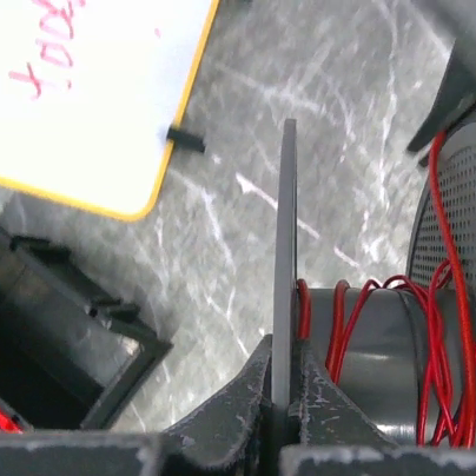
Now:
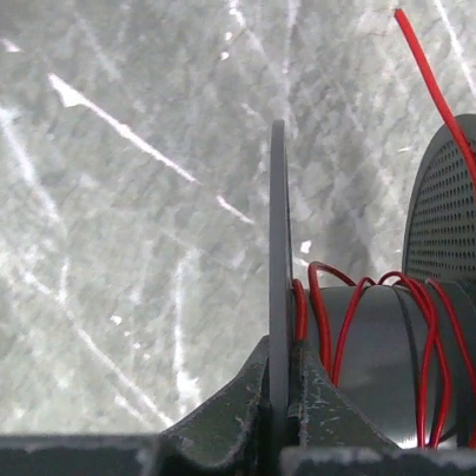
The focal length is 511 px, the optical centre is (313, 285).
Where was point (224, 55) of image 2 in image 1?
[342, 158]
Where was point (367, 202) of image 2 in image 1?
hidden
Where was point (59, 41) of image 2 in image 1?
[244, 155]
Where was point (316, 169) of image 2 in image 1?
[402, 229]
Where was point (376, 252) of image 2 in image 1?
hidden
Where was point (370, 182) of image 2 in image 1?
hidden
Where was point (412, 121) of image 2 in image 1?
hidden
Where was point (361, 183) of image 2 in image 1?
hidden
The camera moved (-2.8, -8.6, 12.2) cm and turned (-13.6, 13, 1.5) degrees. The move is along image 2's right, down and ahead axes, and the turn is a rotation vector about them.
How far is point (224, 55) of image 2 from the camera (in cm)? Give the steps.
Match in image 1: (342, 158)
Lens distortion: small
With the camera's turn undone = (342, 158) rotated by (13.6, -13, -1.5) degrees = (216, 16)
Disparity in y = 16 - 55 = -39 px
Pixels from centre = 16 - 285 = -269 px
Depth = (focal length * move down - pixels from centre * move ahead) / disparity = (511 * (-8.6) - (-269) * 12.2) / (-39) = (-4394.6 - (-3281.8)) / (-39) = -1112.8 / (-39) = 28.5 cm
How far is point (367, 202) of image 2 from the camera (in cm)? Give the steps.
Match in image 1: hidden, so can't triangulate
Depth by eye: about 32.2 cm
